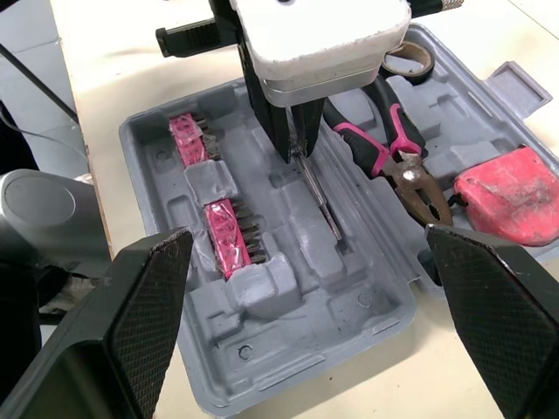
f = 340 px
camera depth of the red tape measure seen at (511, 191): 19.1 centimetres
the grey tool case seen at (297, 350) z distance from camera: 17.3 centimetres
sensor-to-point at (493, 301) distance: 7.1 centimetres
